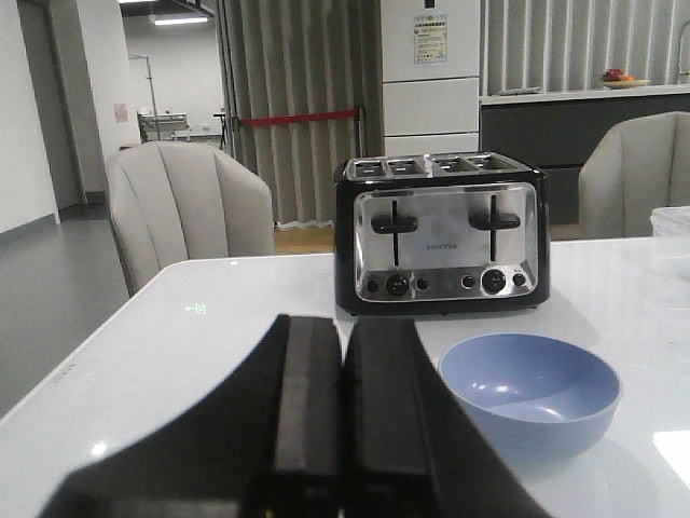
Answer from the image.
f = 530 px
The actual distance between the surface at column 340, row 277 and the surface at column 607, row 348 is close to thirty centimetres.
From where the picture was taken, the surface at column 607, row 348 is about fifty-six centimetres away.
Of the surface at column 425, row 209 and the surface at column 289, row 370, the camera is farther from the surface at column 425, row 209.
Looking through the camera, the surface at column 608, row 137 is about one hundred sixty-four centimetres away.
The surface at column 249, row 329 appears at a camera distance of sixty-five centimetres.
The surface at column 621, row 175 sits deeper in the scene than the surface at column 340, row 277, by ninety-eight centimetres.
